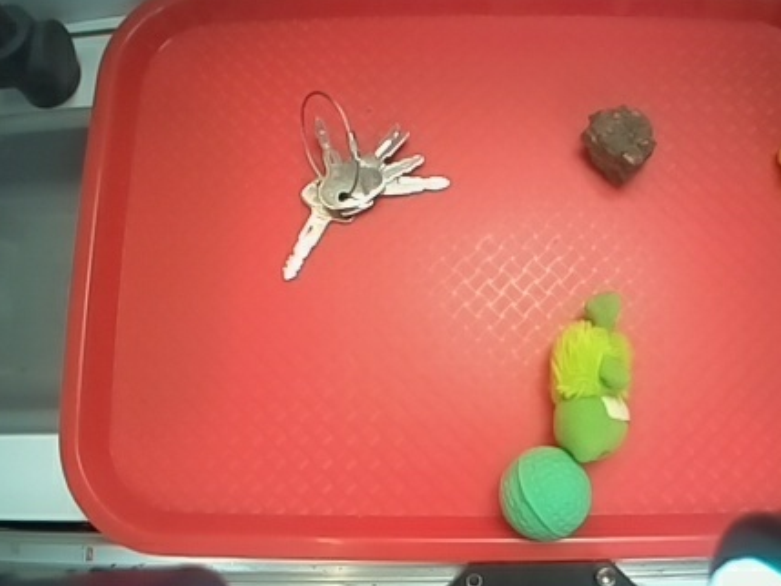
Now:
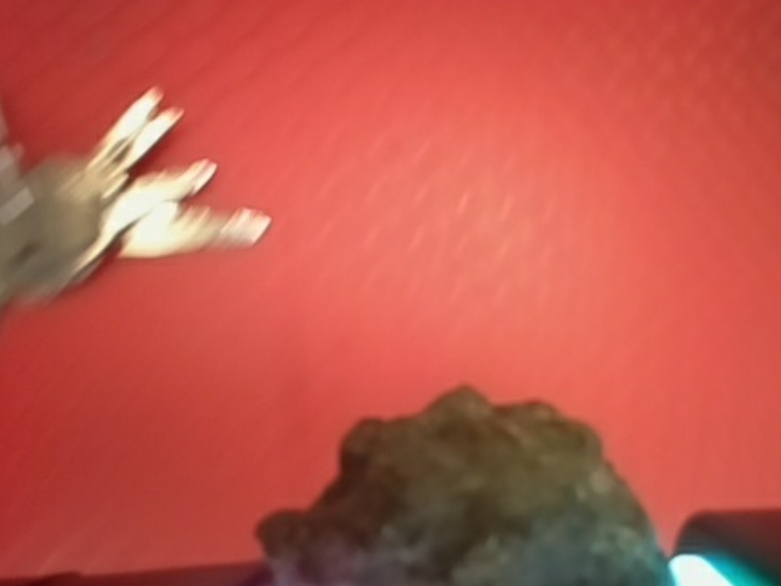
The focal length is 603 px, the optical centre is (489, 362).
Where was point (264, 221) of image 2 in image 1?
[447, 181]
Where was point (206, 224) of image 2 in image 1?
[419, 182]
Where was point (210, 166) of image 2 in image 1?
[421, 158]
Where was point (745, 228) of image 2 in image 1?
[703, 161]
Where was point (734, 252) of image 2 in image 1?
[698, 174]
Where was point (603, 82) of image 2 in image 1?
[610, 99]
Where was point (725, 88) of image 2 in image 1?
[678, 93]
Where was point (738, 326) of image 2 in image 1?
[708, 214]
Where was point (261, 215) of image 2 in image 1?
[446, 177]
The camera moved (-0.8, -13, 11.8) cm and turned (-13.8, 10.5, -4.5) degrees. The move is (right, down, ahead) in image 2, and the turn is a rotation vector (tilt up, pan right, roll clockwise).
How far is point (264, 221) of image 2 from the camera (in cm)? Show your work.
Match in image 1: (447, 181)
Lens distortion: small
Without the rotation = (447, 181) rotated by (13.8, -10.5, 4.5) degrees = (344, -10)
Disparity in y = -10 - 221 = -231 px
Pixels from centre = -10 - 362 = -372 px
Depth = (focal length · move down - pixels from centre · move ahead) / disparity = (603 · (-13) - (-372) · 11.8) / (-231) = (-7839 - (-4389.6)) / (-231) = -3449.4 / (-231) = 14.9 cm
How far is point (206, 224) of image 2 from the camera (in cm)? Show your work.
Match in image 1: (419, 182)
Lens distortion: small
Without the rotation = (419, 182) rotated by (13.8, -10.5, 4.5) degrees = (311, -15)
Disparity in y = -15 - 224 = -239 px
Pixels from centre = -15 - 362 = -377 px
Depth = (focal length · move down - pixels from centre · move ahead) / disparity = (603 · (-13) - (-377) · 11.8) / (-239) = (-7839 - (-4448.6)) / (-239) = -3390.4 / (-239) = 14.2 cm
